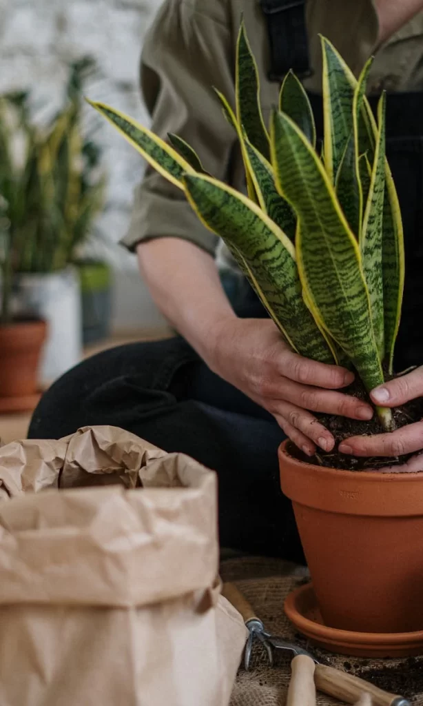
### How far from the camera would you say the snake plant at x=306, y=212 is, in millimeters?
about 1220 mm

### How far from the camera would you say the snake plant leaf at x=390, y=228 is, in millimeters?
about 1393 mm

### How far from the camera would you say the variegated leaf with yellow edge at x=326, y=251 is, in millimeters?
about 1244 mm

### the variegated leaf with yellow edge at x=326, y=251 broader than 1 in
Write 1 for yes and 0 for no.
1

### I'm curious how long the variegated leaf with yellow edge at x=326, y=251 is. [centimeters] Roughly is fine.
about 31 cm

